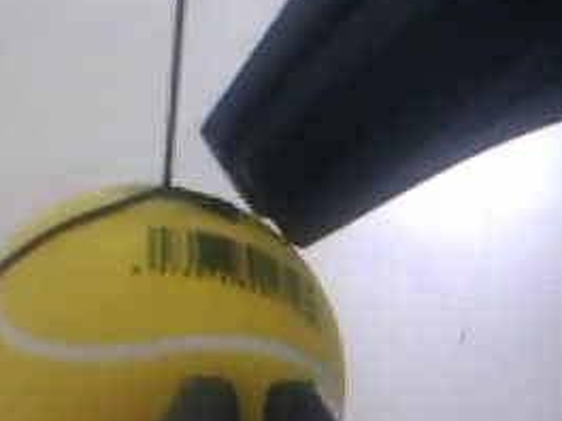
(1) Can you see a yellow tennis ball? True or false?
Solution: true
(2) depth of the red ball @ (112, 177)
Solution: I can't spot any red ball.
